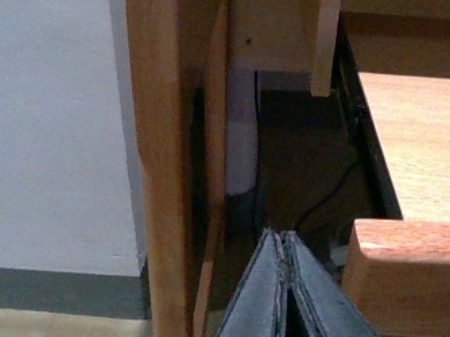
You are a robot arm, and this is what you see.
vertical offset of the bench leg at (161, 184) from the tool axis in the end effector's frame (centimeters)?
Move 18.5 centimeters down.
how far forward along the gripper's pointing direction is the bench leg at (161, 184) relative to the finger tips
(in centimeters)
Approximately 28.6 centimeters.
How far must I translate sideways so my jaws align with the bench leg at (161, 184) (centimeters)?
For the bench leg at (161, 184): 6.4 centimeters left.
